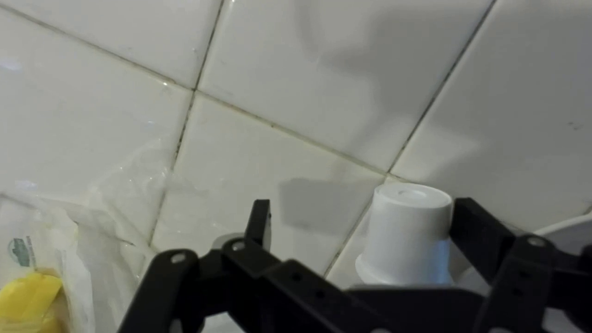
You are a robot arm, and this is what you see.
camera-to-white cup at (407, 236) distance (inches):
6.1
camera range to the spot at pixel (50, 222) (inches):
8.4
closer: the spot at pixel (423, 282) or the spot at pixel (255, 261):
spot at pixel (255, 261)
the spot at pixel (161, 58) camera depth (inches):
6.5
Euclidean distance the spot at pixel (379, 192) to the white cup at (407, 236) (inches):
1.0
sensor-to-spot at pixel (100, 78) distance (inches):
6.8
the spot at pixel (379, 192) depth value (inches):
6.7
